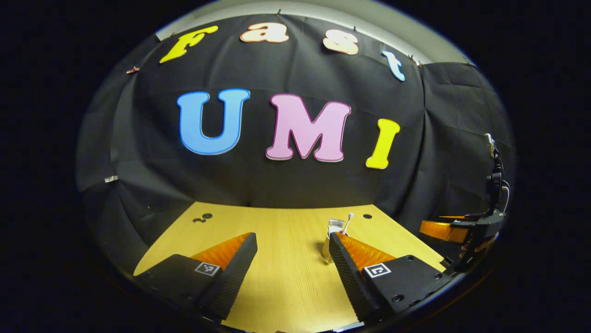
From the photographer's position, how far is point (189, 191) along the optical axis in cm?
59.4

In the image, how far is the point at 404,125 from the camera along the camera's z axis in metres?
0.63

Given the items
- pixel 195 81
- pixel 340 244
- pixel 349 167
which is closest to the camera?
pixel 340 244

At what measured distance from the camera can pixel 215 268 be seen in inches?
2.42

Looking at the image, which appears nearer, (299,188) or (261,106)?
(261,106)

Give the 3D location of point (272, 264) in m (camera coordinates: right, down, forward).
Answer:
(-0.070, 0.335, 0.368)

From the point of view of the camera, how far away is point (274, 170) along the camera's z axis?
0.63 metres

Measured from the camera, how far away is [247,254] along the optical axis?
10.4 cm

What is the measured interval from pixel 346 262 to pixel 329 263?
1.353 feet

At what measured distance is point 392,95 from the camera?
21.89 inches

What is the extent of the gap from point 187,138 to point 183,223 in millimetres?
415

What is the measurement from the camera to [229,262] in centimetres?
7.7

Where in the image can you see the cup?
[326, 247]

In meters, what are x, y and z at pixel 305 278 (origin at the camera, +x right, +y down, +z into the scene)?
(0.031, 0.360, 0.317)

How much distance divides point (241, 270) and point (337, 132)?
2.038 feet

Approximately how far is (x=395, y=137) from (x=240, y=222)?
2.962 feet

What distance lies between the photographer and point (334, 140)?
0.61 meters

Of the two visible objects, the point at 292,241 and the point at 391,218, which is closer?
the point at 292,241
